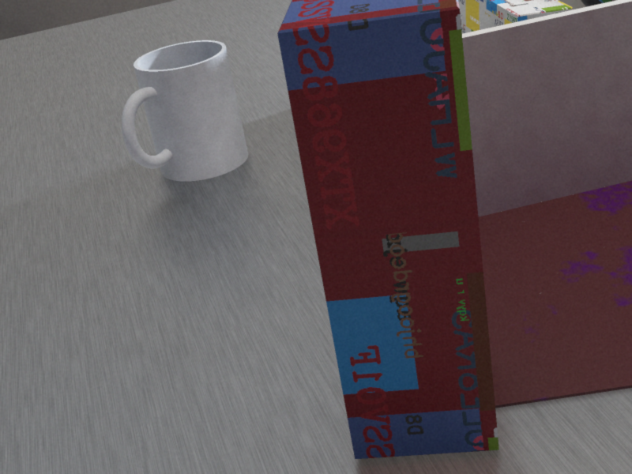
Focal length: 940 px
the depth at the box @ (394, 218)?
36.4 centimeters.
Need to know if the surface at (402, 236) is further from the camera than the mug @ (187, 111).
No.
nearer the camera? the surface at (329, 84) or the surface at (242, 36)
The surface at (329, 84).
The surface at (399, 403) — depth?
40.6 centimeters.
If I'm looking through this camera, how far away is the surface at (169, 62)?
76.7 centimeters.
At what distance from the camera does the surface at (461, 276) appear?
37.4 centimeters.
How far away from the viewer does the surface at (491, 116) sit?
58.2 centimeters.
